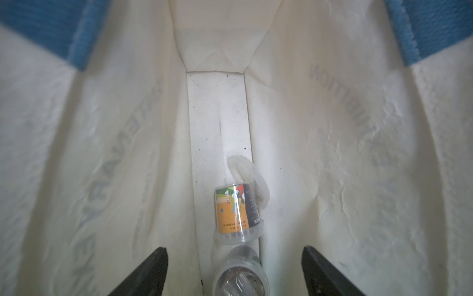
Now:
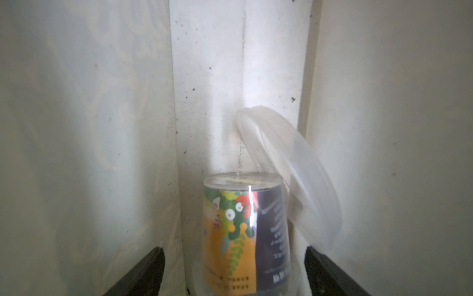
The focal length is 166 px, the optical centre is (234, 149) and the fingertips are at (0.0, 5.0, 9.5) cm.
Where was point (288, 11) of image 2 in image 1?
[236, 115]
